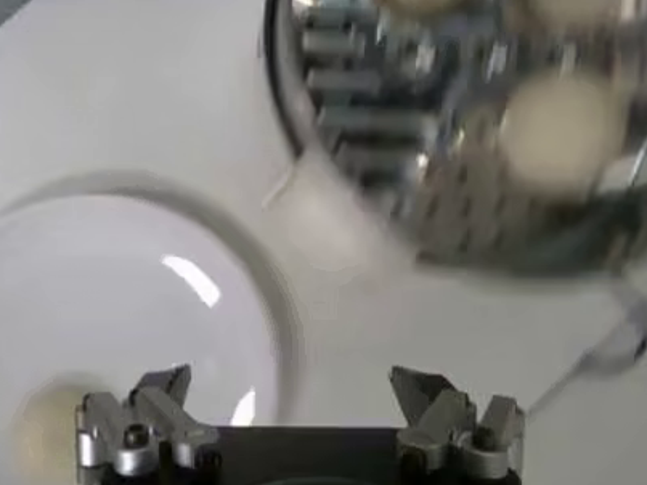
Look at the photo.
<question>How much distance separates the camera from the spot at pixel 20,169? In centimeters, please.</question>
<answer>About 42.8 cm.</answer>
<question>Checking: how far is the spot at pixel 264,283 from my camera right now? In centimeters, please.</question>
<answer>About 48.1 cm.</answer>
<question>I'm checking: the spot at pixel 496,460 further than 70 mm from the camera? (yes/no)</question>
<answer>Yes.</answer>
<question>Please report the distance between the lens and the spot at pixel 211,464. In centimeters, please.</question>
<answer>About 14.4 cm.</answer>
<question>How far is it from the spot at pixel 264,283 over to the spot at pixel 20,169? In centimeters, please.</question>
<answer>About 23.6 cm.</answer>
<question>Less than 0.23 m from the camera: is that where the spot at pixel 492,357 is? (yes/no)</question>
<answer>No.</answer>
